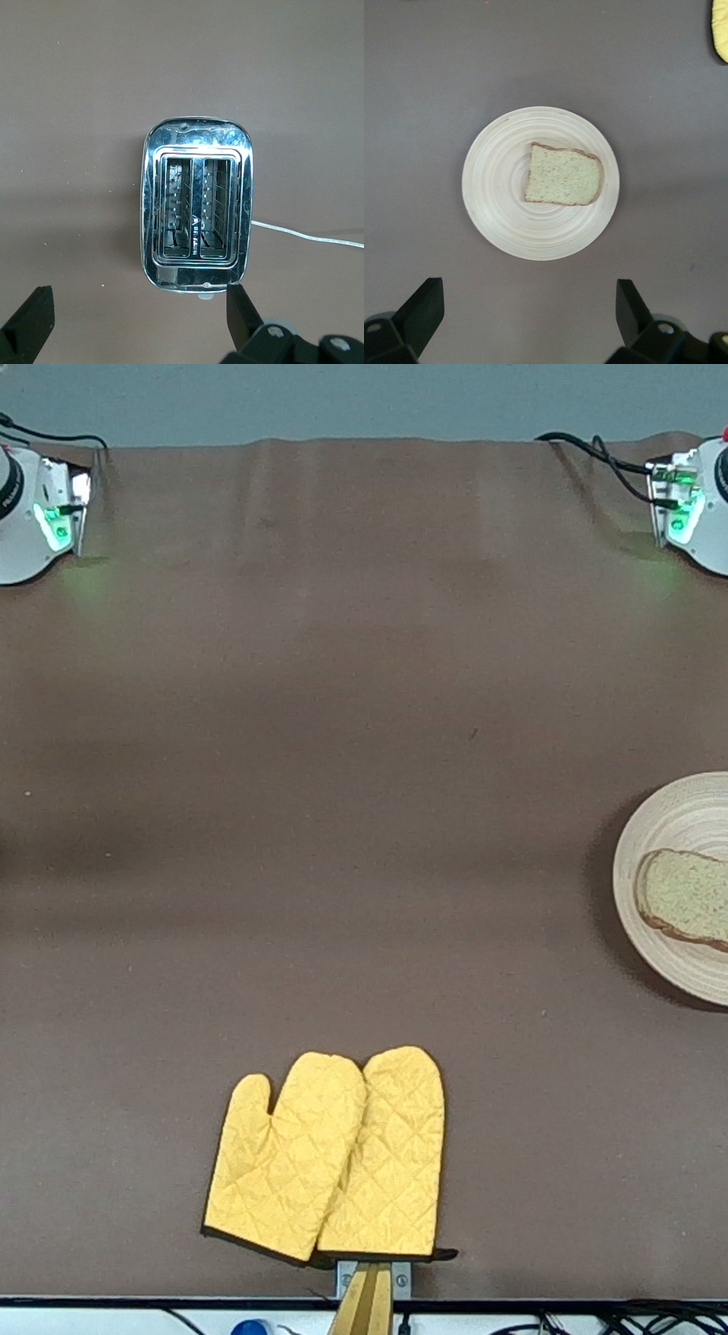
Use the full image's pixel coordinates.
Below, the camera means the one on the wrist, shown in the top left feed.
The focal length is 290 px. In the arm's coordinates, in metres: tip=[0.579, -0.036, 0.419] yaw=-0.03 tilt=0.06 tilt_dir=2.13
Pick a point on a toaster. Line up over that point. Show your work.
Toaster: at (196, 205)
Spot straight below the gripper: (156, 214)
Offset right in the picture ≈ 0.055 m
Offset up in the picture ≈ 0.012 m
Picture right, in the arm's axes = (cos(yaw), sin(yaw)) = (cos(-0.03), sin(-0.03)) = (1.000, -0.030)
Picture up, in the arm's axes = (-sin(yaw), cos(yaw)) = (0.030, 1.000)
Move = offset right * picture right + offset up * picture up = 0.055 * (1.000, -0.030) + 0.012 * (0.030, 1.000) = (0.055, 0.010) m
Goal = tip + move = (0.579, -0.036) + (0.055, 0.010) = (0.634, -0.026) m
Length of the move = sqrt(0.055^2 + 0.010^2) = 0.056 m
Lined up to begin with (within 0.02 m)? 0.056 >= 0.02, so no
